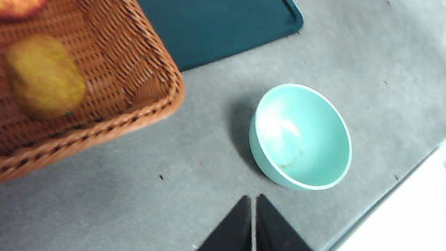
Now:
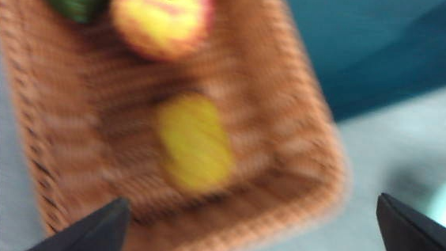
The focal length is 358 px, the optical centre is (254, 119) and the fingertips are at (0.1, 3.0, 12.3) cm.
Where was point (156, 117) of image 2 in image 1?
[8, 52]
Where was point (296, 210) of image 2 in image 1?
[148, 114]
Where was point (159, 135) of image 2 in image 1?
[11, 65]
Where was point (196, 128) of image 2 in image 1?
[46, 57]
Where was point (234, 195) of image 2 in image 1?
[94, 124]
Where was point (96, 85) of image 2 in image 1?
out of view
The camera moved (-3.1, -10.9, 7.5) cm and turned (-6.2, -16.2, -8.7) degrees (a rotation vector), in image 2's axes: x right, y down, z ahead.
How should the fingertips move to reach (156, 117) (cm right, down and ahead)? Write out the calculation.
Same point in image 1: (8, 52)
Lens distortion: small
With the camera's turn undone = (8, 52) rotated by (6.2, 16.2, 8.7) degrees = (144, -3)
Disparity in y = -3 − 117 = -120 px
Pixels from centre = -3 − 119 = -122 px
Depth = (focal length × move down − pixels from centre × move ahead) / disparity = (358 × (-10.9) − (-122) × 7.5) / (-120) = (-3902.2 − (-915)) / (-120) = -2987.2 / (-120) = 24.9 cm
Right of the camera = (x − centre x) × depth / focal length = (156 − 254) × 24.9 / 358 = -6.8 cm
Down from the camera = (y − centre y) × depth / focal length = (117 − 119) × 24.9 / 358 = -0.1 cm
From the fingertips = (right, down, depth) − fingertips = (-6.8, -0.1, 24.9) − (0.1, 3.0, 12.3) = (-6.9, -3.1, 12.6) cm
Between the fingers? no
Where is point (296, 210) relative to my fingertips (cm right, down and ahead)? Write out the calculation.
Same point in image 1: (148, 114)
Lens distortion: small
With the camera's turn undone = (148, 114) rotated by (6.2, 16.2, 8.7) degrees = (256, 68)
Disparity in y = 68 − 210 = -142 px
Pixels from centre = 68 − 119 = -51 px
Depth = (focal length × move down − pixels from centre × move ahead) / disparity = (358 × (-10.9) − (-51) × 7.5) / (-142) = (-3902.2 − (-382.5)) / (-142) = -3519.7 / (-142) = 24.8 cm
Right of the camera = (x − centre x) × depth / focal length = (296 − 254) × 24.8 / 358 = 2.9 cm
Down from the camera = (y − centre y) × depth / focal length = (210 − 119) × 24.8 / 358 = 6.3 cm
From the fingertips = (right, down, depth) − fingertips = (2.9, 6.3, 24.8) − (0.1, 3.0, 12.3) = (2.8, 3.3, 12.5) cm
Between the fingers? no
